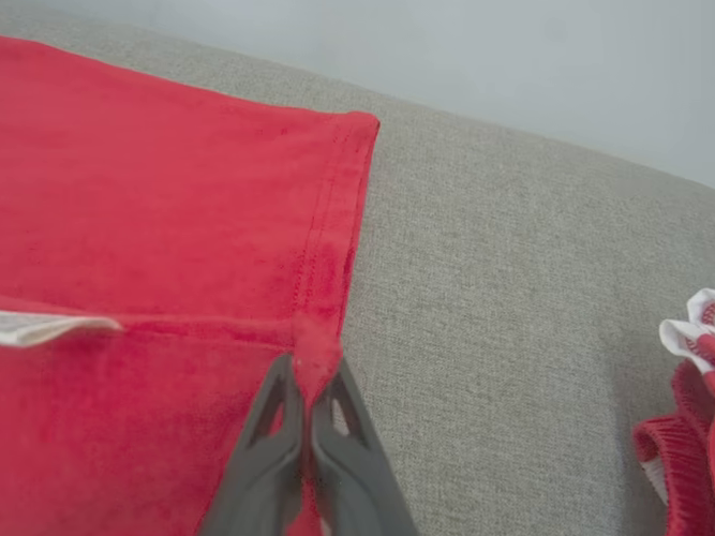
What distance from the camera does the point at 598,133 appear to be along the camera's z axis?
0.48m

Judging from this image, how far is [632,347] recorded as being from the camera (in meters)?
0.23

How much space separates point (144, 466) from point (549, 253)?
201 mm

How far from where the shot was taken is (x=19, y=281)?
0.17 metres

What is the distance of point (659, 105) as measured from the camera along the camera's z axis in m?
0.46

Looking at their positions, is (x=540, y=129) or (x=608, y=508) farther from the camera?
(x=540, y=129)

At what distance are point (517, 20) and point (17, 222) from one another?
38.0cm

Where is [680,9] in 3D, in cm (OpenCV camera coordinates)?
(22.9, -18.2, 41.3)

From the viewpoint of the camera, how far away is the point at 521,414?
0.19 meters

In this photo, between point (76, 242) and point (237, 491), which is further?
point (76, 242)

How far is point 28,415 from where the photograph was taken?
14.0 cm

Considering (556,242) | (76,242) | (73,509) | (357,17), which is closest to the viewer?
(73,509)

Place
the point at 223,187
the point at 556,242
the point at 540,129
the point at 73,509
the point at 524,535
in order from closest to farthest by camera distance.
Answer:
the point at 73,509
the point at 524,535
the point at 223,187
the point at 556,242
the point at 540,129

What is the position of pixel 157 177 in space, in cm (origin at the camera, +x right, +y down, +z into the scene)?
(-8.2, -3.7, 21.9)

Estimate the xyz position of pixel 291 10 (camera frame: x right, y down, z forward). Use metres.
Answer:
(-0.053, -0.198, 0.440)

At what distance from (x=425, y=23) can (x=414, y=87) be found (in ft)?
0.17

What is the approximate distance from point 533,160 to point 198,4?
29.6cm

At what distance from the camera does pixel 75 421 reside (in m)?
0.14

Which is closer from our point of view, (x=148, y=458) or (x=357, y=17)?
(x=148, y=458)

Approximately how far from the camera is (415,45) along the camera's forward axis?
449 millimetres

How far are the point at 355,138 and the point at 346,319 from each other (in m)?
0.10

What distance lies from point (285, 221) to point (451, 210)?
0.08 m

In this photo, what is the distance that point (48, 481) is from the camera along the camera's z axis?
0.432ft
